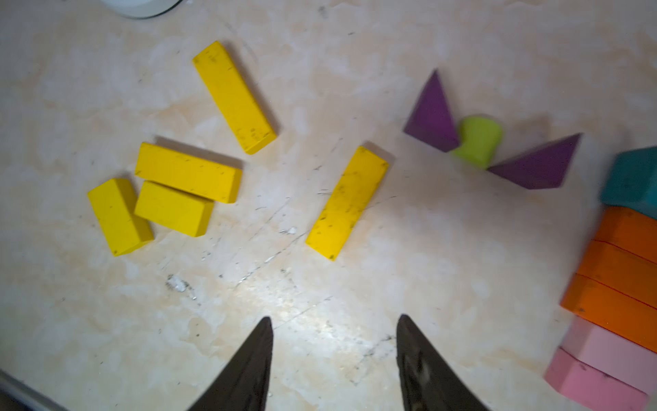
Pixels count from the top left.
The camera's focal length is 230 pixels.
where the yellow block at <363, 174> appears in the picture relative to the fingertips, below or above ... above
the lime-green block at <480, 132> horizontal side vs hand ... right
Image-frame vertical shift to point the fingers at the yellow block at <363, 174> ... up
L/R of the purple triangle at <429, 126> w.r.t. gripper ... right
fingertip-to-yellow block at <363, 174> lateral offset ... 29mm right
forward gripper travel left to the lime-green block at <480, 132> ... 129mm
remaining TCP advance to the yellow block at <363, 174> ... 122mm
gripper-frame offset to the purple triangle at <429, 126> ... 77mm right, 58mm up, 122mm forward
